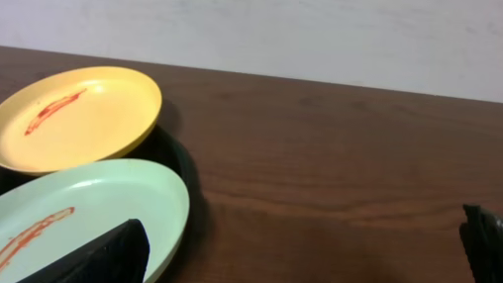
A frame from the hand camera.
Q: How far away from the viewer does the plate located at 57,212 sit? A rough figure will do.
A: 28 cm.
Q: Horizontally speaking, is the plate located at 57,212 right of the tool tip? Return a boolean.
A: False
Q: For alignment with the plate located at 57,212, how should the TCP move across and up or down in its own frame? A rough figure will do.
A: Left 21 cm; down 12 cm.
